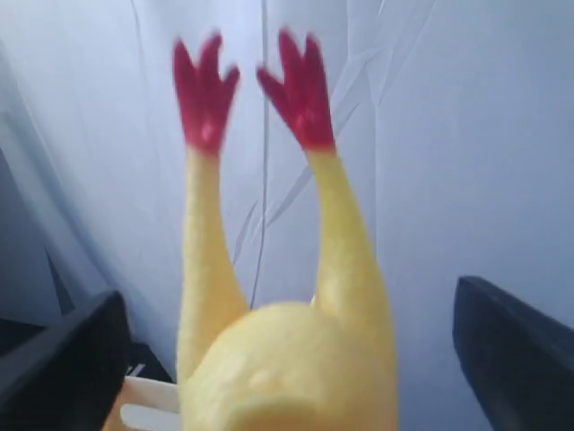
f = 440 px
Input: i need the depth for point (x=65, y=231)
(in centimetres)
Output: 78.2 cm.
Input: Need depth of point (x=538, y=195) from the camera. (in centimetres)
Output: 44.9 cm.
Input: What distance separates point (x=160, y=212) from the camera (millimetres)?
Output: 639 mm.
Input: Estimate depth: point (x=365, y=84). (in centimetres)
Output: 47.0 cm.
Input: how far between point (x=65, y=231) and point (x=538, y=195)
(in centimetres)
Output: 72.5 cm.
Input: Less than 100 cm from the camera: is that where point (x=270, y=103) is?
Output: Yes.
